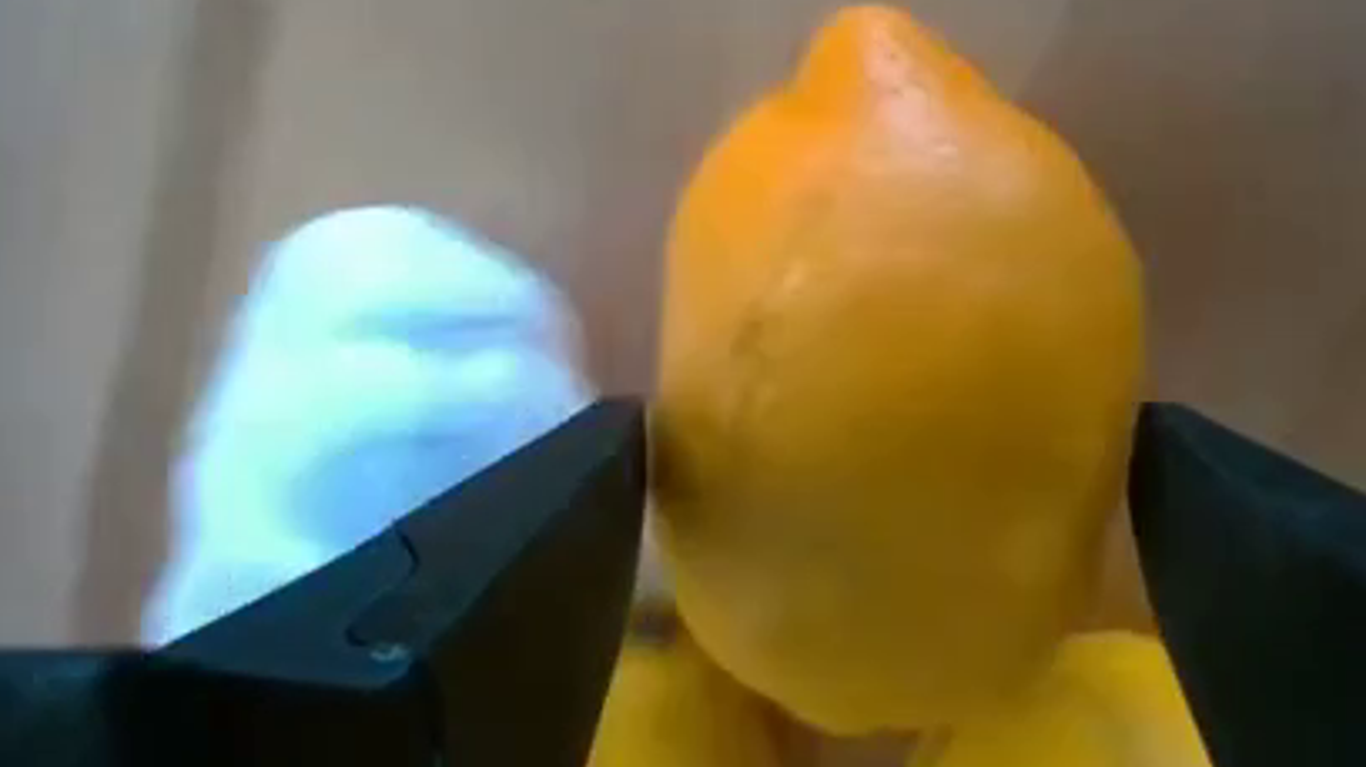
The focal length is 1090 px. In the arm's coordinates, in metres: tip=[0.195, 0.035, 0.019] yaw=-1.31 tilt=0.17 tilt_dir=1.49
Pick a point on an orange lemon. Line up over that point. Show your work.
Orange lemon: pixel (882, 353)
Going straight down, the gripper lands at: (893, 454)
Offset right in the picture ≈ 0.000 m
Offset up in the picture ≈ 0.016 m
Picture right, in the arm's axes = (cos(yaw), sin(yaw)) = (cos(-1.31), sin(-1.31)) = (0.258, -0.966)
Picture up, in the arm's axes = (-sin(yaw), cos(yaw)) = (0.966, 0.258)
Move = offset right × picture right + offset up × picture up = 0.000 × (0.258, -0.966) + 0.016 × (0.966, 0.258) = (0.015, 0.004) m
Target = tip + move = (0.195, 0.035) + (0.015, 0.004) = (0.210, 0.039) m
Distance to move = √(0.015² + 0.004²) = 0.016 m
Lined up before moving (within 0.02 m)? 0.016 < 0.02, so yes
